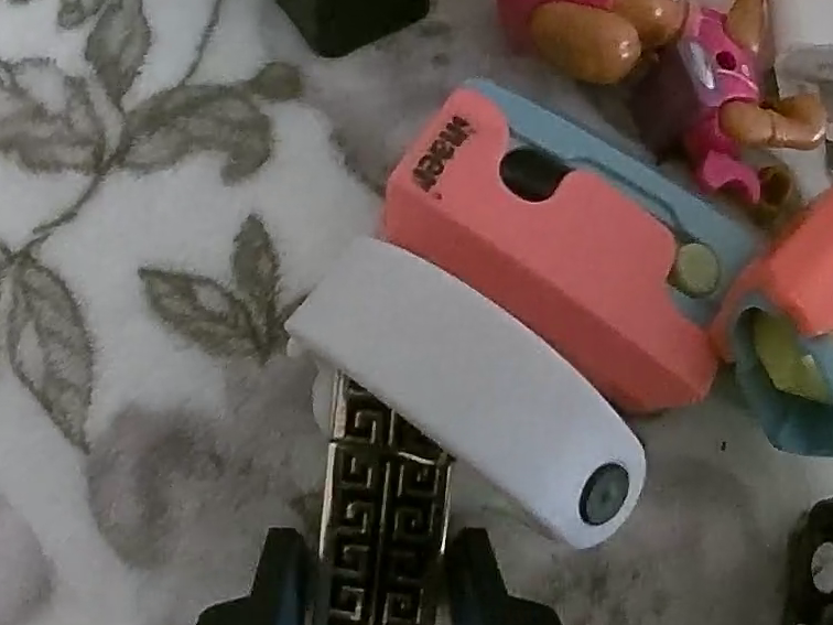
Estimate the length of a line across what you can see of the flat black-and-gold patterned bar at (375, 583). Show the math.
Physical size ≈ 2.0 cm
Edge pixels: (319, 579), (438, 589)
Apparent size = √((438 − 319)² + (589 − 579)²) = 119 px
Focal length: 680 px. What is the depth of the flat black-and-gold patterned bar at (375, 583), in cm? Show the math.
Depth = focal length × physical size ÷ apparent size = 680 × 2.0 ÷ 119 = 11.4 cm
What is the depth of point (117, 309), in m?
0.136
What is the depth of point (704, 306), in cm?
11.7
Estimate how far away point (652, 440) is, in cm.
13.2
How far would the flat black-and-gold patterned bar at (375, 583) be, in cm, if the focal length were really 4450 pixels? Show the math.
Depth = focal length × physical size ÷ apparent size = 4450 × 2.0 ÷ 119 = 74.8 cm
